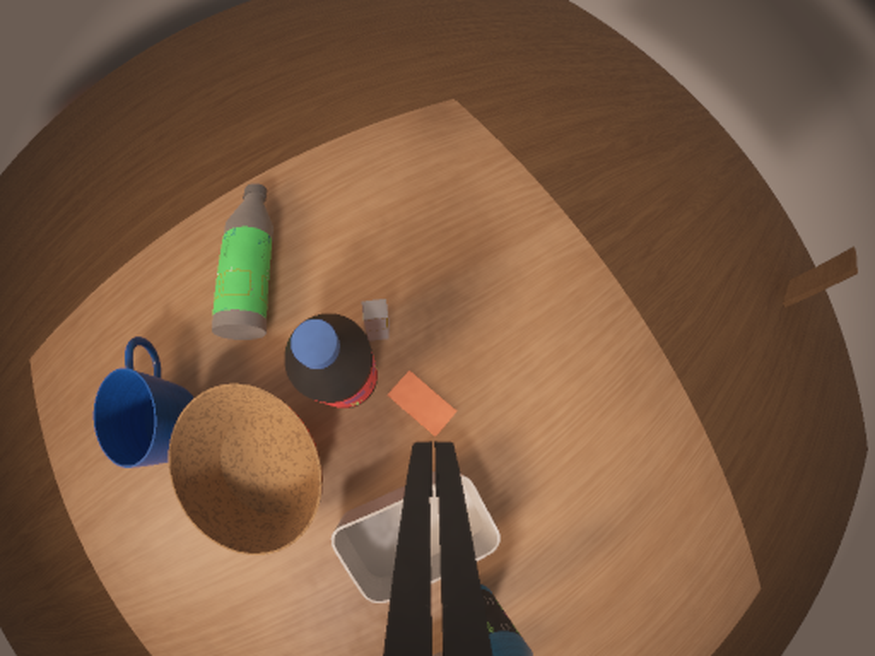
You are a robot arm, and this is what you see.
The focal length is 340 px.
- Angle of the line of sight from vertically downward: 18°
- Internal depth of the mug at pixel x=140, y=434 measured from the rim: 0.087 m
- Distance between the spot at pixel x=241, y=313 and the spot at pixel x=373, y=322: 0.134 m
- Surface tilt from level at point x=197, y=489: 73°
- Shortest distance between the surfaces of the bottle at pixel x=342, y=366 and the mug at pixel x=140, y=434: 0.142 m
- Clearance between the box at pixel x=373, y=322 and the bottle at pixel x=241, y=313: 0.107 m
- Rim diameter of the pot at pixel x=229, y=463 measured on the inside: 0.151 m
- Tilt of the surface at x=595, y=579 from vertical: 90°
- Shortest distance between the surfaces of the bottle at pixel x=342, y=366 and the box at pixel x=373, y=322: 0.011 m
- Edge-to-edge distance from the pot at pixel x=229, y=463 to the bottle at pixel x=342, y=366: 0.019 m
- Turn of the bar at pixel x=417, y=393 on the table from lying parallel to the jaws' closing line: 41°
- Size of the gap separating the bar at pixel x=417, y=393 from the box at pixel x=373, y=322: 0.041 m
